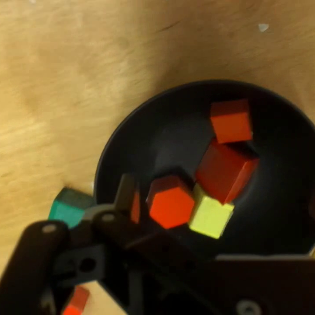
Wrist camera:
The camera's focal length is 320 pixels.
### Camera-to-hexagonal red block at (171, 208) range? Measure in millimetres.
Maybe 268 mm.

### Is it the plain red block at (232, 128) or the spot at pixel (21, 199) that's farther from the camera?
It's the spot at pixel (21, 199).

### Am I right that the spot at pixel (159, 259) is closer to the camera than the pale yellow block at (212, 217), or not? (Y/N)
Y

